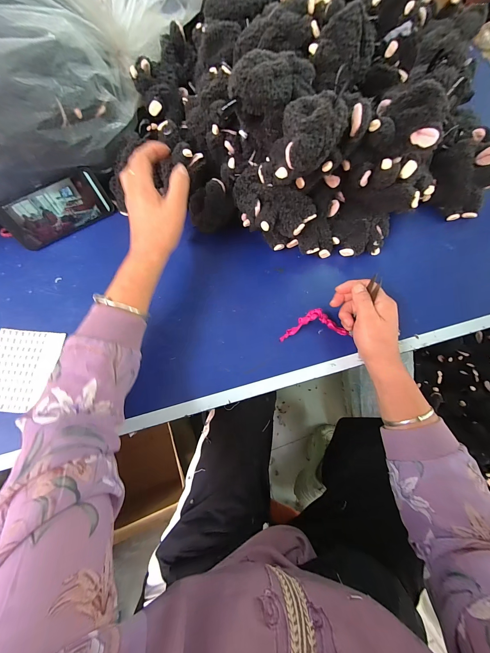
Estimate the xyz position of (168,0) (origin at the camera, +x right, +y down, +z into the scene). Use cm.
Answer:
(-14.1, -59.5, 45.4)

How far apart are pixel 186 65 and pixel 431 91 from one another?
424 mm

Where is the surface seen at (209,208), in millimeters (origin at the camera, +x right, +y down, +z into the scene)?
(-58, -192, 401)

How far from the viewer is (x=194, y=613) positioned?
0.647ft

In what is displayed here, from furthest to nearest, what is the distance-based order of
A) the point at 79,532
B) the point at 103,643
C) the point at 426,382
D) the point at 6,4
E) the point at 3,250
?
the point at 426,382, the point at 3,250, the point at 6,4, the point at 79,532, the point at 103,643

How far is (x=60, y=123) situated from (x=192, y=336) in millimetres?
361

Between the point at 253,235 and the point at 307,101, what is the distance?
180 millimetres

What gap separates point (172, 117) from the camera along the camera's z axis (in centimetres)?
44.1

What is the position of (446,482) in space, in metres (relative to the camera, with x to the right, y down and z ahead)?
(0.241, 0.187, 0.297)

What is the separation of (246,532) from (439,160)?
2.449 feet

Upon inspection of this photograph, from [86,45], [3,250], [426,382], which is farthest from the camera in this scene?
[426,382]

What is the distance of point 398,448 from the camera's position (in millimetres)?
338

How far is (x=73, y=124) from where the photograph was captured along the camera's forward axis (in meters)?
0.369

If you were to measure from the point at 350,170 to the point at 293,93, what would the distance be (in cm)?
13.0

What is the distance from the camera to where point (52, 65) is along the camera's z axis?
12.97 inches

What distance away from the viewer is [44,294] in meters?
0.410

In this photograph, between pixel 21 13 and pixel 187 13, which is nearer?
pixel 21 13

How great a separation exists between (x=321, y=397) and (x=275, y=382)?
0.573 m

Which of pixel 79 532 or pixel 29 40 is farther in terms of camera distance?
pixel 29 40

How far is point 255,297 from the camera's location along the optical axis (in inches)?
16.30

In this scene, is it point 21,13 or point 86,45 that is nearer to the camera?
point 21,13

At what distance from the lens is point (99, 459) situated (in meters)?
0.240

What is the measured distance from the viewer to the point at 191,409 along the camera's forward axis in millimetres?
358
